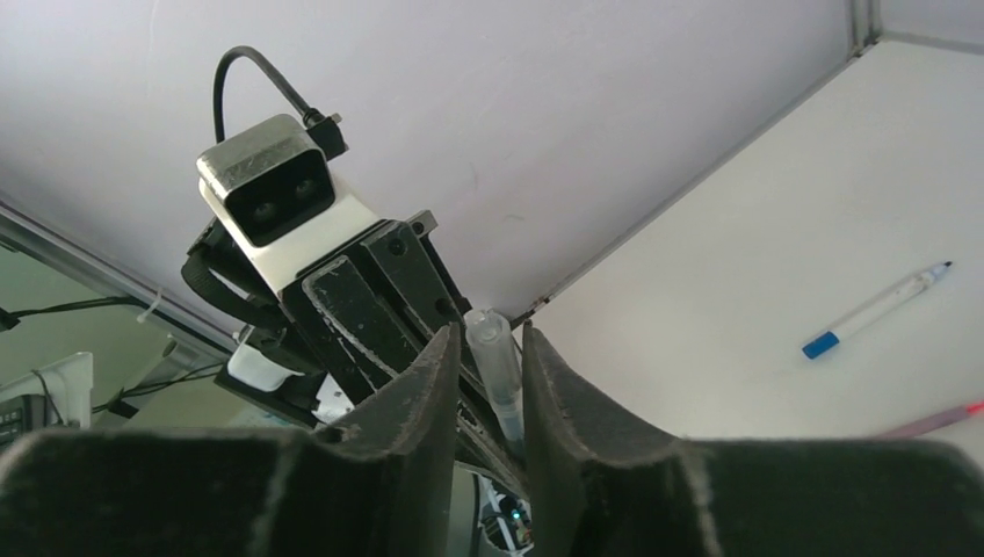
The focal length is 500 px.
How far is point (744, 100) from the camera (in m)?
0.781
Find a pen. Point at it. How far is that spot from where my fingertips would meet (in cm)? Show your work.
Where the fingertips would meet: at (490, 335), depth: about 14.9 cm
Pen: at (910, 287), depth: about 50.7 cm
Ahead = object depth - fingertip depth = 50.7 - 14.9 = 35.8 cm
Right of the fingertips: about 42.6 cm
Down from the fingertips: about -0.8 cm
Straight-line distance = sqrt(ahead^2 + right^2 + down^2) = sqrt(35.8^2 + 42.6^2 + (-0.8)^2) = 55.7 cm
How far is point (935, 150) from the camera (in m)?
0.588
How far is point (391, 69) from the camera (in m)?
0.586
